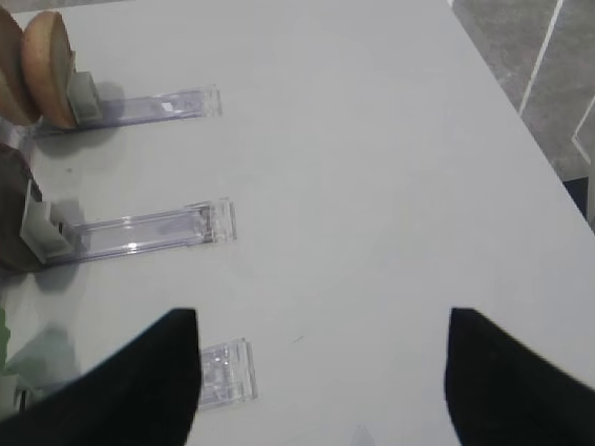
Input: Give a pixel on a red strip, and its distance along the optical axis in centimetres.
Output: not in frame
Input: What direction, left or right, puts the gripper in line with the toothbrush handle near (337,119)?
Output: not in the image
